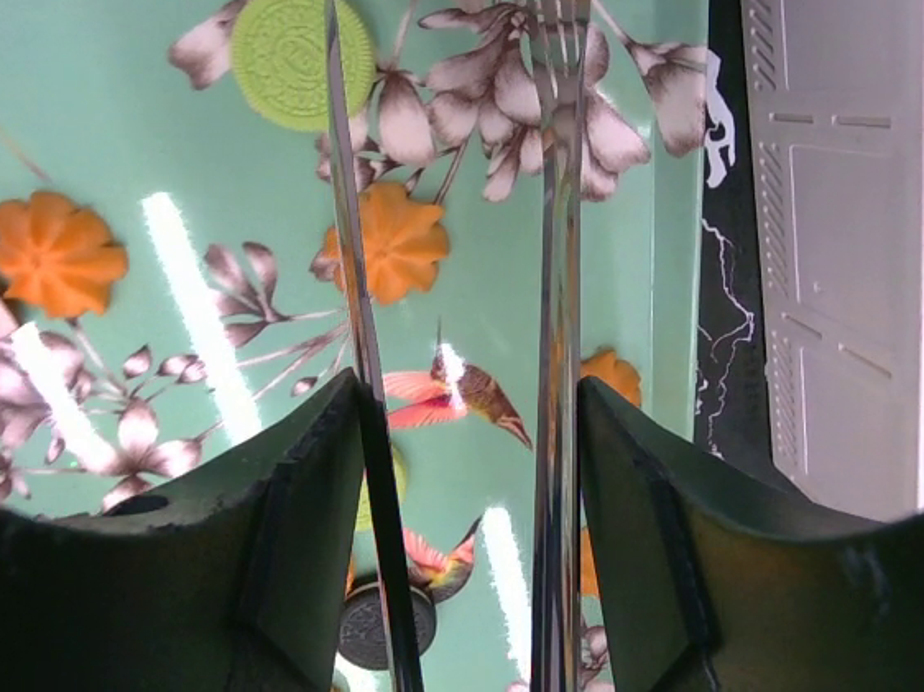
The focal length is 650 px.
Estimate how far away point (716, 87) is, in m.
0.24
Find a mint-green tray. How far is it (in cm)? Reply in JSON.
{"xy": [71, 35], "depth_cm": 19.8}
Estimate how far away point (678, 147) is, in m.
0.22
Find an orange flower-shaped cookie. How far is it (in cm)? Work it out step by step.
Position in the image: (61, 260)
Opposite edges: (32, 302), (75, 205)
Span in the image = √((75 − 32)² + (302 − 205)²) = 106 px
Real span ≈ 3.6 cm
Distance = focal length × real span ÷ span in the image = 650 × 3.6 ÷ 106 = 22.1 cm
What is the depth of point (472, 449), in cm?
26.6
